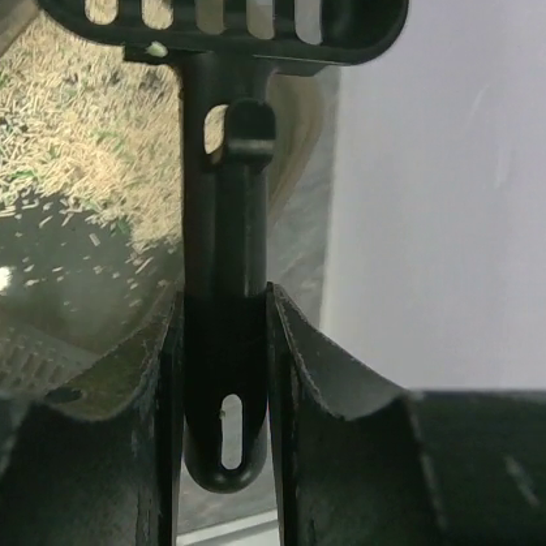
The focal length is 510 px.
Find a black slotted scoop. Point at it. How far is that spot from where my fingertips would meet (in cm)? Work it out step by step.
Where the fingertips would meet: at (225, 296), depth ≈ 14.9 cm
Black slotted scoop: at (226, 69), depth ≈ 13.0 cm
Forward = object depth − fingertip depth = 13.0 − 14.9 = -1.9 cm
Right of the fingertips ≈ 0.0 cm
Down from the fingertips ≈ -6.0 cm
Total distance = √(forward² + right² + down²) = √((-1.9)² + 0.0² + (-6.0)²) = 6.3 cm
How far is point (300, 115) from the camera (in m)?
0.409
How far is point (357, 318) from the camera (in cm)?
57.8
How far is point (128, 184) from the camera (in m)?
0.429
